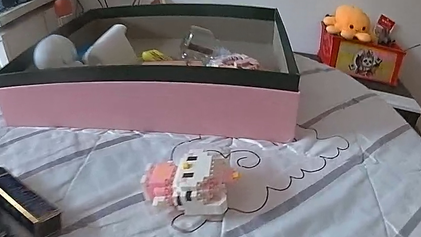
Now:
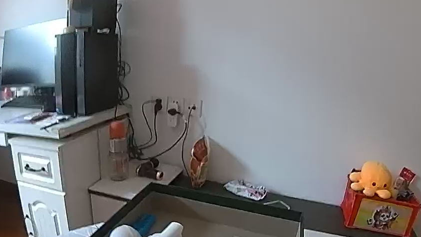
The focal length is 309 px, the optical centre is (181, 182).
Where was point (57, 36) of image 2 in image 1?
out of view
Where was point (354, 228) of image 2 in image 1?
hidden
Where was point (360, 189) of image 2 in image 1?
[337, 31]
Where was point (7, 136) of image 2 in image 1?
out of view
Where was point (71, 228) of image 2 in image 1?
hidden
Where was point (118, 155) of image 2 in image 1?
hidden
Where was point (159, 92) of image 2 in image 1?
out of view
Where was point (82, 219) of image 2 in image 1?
hidden
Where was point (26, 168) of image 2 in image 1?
out of view
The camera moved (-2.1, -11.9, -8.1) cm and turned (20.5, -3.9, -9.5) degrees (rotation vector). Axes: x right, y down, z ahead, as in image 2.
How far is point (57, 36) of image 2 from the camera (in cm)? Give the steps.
Match in image 1: out of view, so can't triangulate
Estimated depth ≈ 111.3 cm
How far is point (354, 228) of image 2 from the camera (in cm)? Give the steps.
Match in image 1: hidden, so can't triangulate
Estimated depth ≈ 111.7 cm
